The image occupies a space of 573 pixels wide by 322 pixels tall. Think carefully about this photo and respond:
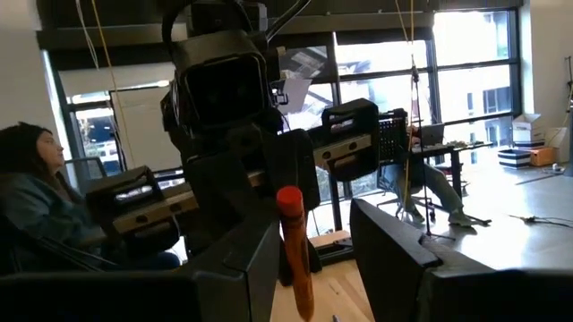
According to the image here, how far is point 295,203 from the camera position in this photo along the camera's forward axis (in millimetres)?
96

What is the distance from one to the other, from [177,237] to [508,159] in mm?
5476

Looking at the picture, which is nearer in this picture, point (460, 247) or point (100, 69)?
point (460, 247)

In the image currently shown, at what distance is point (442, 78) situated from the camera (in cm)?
418.7

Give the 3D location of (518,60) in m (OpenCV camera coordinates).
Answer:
(3.522, -1.560, 4.468)

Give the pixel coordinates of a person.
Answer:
(36, 206)

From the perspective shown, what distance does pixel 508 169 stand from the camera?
4.395 m

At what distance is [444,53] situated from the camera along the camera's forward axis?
419.8cm

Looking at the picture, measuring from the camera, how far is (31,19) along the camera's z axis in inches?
103.66

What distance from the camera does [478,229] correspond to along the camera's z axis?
8.723 ft

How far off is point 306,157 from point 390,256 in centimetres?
10.7

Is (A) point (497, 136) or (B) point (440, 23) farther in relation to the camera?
(A) point (497, 136)

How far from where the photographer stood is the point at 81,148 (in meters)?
3.021

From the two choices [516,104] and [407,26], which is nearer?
[407,26]

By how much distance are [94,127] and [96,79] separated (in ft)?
1.651

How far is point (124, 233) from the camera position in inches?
6.75

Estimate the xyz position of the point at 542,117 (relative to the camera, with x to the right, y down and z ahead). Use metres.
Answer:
(3.811, -0.655, 4.384)

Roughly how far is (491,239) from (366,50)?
260.5 centimetres
